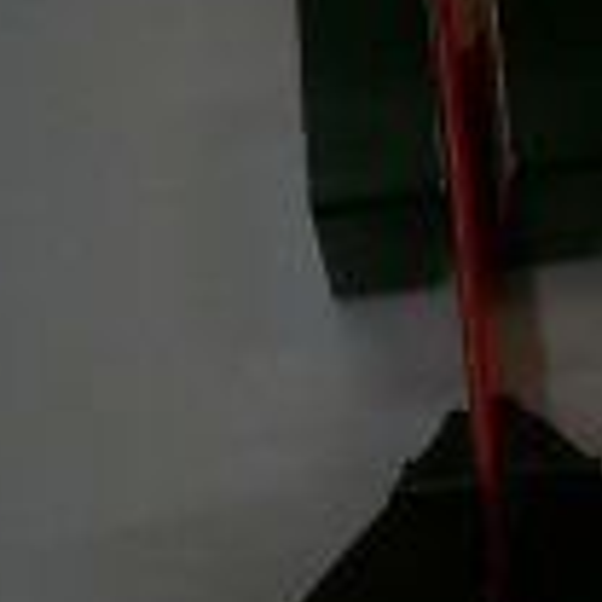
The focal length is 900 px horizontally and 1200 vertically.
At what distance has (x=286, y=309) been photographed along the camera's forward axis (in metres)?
0.153

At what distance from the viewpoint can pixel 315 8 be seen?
0.415 ft

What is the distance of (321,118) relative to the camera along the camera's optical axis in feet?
0.403

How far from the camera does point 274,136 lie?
16.0cm

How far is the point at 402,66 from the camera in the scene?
123mm

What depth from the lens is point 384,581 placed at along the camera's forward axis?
9.2 centimetres

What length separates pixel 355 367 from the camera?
149 mm

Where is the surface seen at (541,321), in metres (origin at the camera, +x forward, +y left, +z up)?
(0.145, -0.040, -0.003)

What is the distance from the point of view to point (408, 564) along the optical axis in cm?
9.5

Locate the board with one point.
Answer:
(72, 506)
